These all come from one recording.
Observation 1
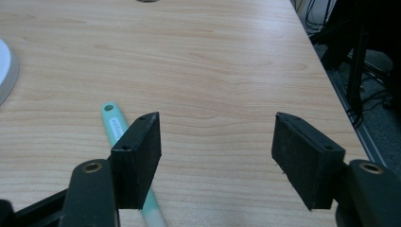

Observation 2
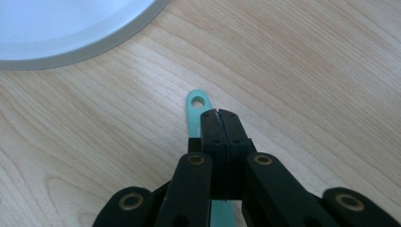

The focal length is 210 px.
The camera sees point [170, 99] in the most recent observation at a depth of 12.7 centimetres.
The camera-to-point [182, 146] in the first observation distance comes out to 16.7 centimetres.
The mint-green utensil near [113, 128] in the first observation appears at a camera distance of 16.6 centimetres.
